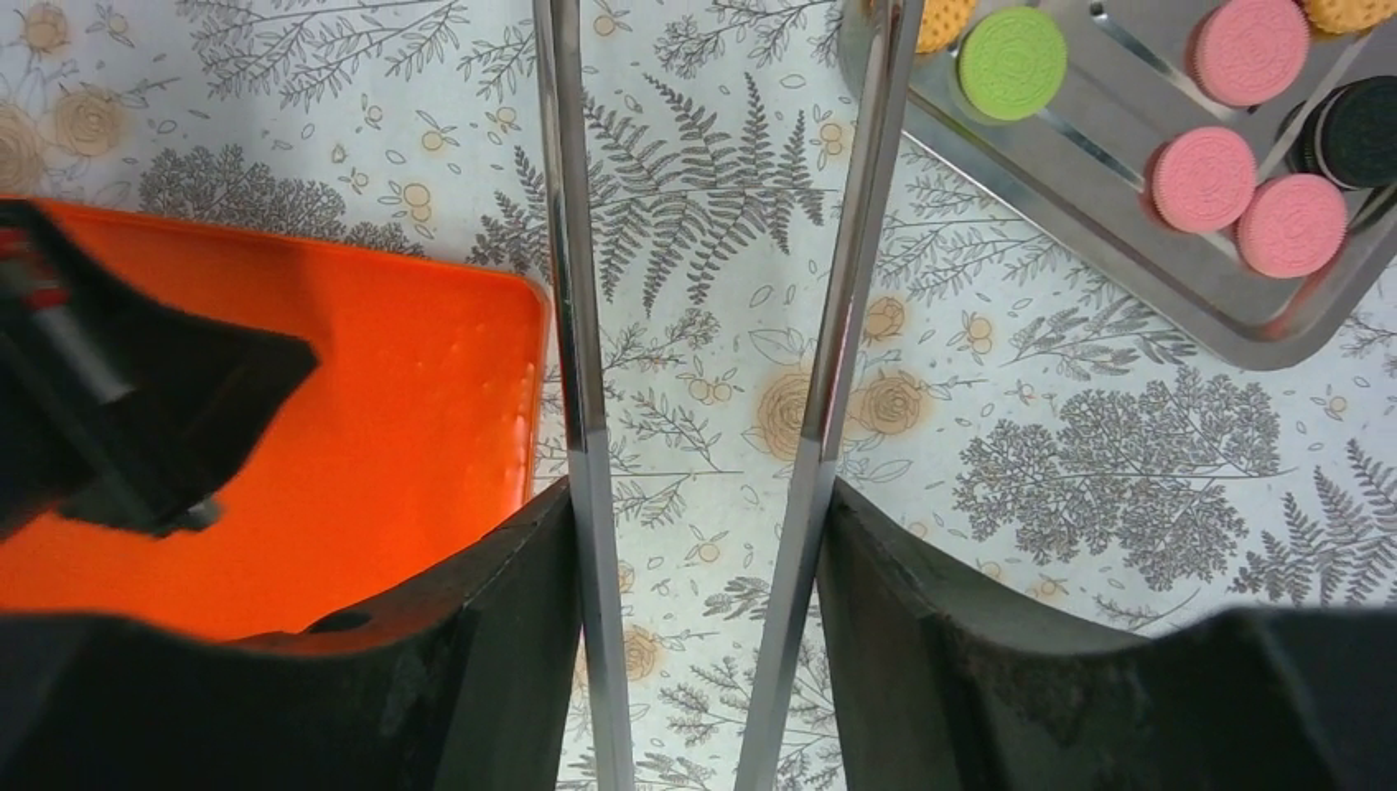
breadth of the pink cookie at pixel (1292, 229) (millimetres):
47
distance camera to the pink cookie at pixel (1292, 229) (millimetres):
311
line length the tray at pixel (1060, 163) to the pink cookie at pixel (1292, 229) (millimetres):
107
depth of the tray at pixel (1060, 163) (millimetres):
312
